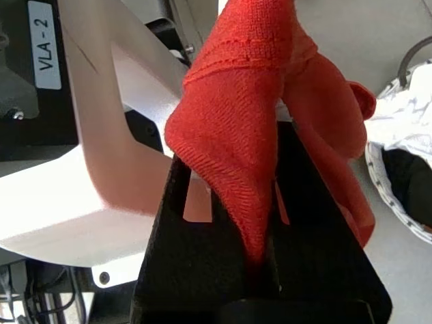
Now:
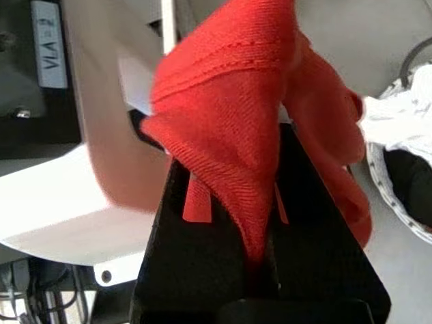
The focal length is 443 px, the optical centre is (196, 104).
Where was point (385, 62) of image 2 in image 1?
[383, 61]
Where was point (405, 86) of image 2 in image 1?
[403, 85]
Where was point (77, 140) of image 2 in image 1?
[73, 142]
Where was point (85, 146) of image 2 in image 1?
[81, 148]
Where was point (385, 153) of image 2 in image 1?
[384, 152]
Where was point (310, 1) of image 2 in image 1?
[308, 0]
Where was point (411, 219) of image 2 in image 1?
[409, 219]
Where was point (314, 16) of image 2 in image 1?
[312, 15]
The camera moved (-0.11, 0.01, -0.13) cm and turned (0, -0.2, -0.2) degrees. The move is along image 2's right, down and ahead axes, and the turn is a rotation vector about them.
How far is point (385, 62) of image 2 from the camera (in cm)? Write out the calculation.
Same point in image 1: (383, 61)
Lens distortion: small
With the camera's turn undone = (383, 61) rotated by (0, 0.2, 0.2) degrees = (385, 62)
Shift in x = 385 - 385 = 0 px, too small to triangulate
Estimated depth ~ 116.6 cm
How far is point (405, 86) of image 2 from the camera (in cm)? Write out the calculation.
Same point in image 1: (403, 85)
Lens distortion: small
With the camera's turn undone = (403, 85) rotated by (0, 0.2, 0.2) degrees = (405, 86)
Shift in x = 405 - 405 = 0 px, too small to triangulate
Estimated depth ~ 83.9 cm
